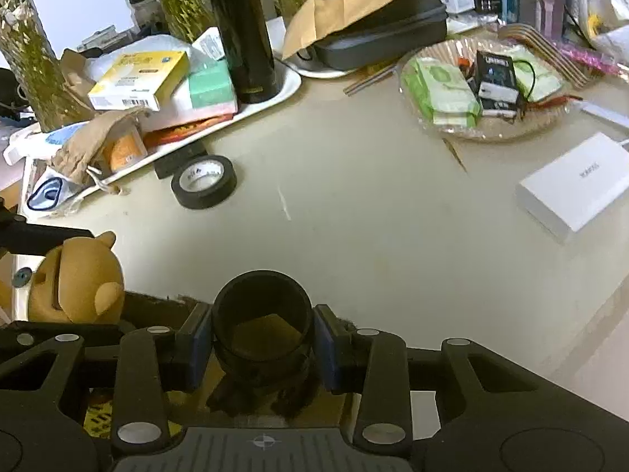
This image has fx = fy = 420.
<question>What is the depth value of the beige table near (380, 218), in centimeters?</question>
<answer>38.6 cm</answer>
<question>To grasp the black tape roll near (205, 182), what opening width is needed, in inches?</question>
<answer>2.9 in</answer>
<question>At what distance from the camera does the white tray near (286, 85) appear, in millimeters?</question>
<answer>585 mm</answer>
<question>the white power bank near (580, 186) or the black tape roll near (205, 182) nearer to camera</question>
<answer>the white power bank</answer>
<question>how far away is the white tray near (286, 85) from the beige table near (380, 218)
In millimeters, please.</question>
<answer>286 mm</answer>
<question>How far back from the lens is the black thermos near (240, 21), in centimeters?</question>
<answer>50.0 cm</answer>
